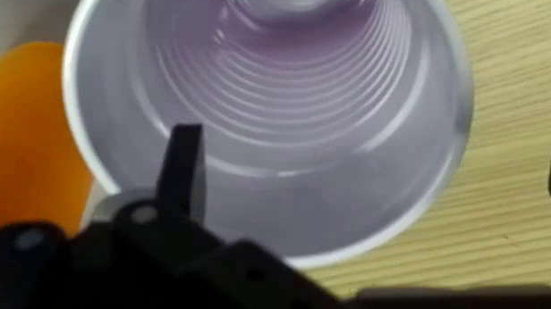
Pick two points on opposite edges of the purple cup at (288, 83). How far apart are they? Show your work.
True size ≈ 9.5 cm
Edges: (67, 35), (470, 124)
Size in the image = √((470 − 67)² + (124 − 35)²) = 413 px
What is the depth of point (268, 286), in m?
0.087
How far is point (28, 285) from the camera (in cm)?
9.4
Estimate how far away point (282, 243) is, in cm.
17.4
